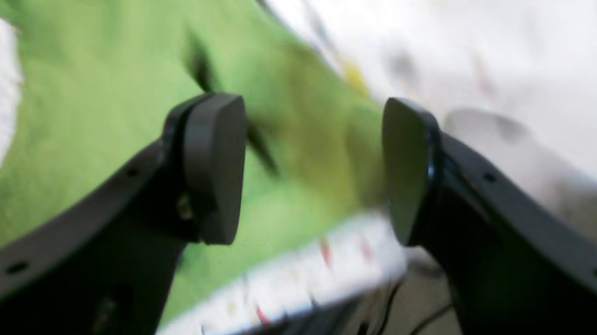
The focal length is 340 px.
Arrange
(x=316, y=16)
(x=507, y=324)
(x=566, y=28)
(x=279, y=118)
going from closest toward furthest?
1. (x=507, y=324)
2. (x=566, y=28)
3. (x=316, y=16)
4. (x=279, y=118)

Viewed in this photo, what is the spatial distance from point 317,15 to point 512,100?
93 mm

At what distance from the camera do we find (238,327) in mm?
263

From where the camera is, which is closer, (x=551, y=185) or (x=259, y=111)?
(x=551, y=185)

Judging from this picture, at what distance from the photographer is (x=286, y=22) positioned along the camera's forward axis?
0.557 feet

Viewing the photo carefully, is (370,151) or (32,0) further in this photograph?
(32,0)

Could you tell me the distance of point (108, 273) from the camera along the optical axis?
6.6 centimetres

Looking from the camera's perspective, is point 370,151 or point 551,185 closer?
point 551,185

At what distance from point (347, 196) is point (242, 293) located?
0.120m

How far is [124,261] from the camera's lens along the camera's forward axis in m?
0.070

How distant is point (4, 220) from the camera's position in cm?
47.9

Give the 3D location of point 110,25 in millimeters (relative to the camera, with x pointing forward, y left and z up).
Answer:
(244, 135, 102)

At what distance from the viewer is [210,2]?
0.191m

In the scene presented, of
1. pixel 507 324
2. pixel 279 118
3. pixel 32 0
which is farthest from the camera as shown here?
pixel 32 0

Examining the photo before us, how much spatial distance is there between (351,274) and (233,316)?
0.380 feet

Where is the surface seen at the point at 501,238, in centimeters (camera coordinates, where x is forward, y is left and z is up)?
(6.3, -3.8, -1.3)

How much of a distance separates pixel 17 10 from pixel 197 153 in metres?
0.345

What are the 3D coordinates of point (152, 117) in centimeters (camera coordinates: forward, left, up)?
(25.0, 10.6, 3.7)

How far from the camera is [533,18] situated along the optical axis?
11.8 cm

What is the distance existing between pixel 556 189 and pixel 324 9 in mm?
125

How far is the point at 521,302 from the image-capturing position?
6.0cm

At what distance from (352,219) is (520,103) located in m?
0.097

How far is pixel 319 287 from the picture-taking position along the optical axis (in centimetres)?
21.0
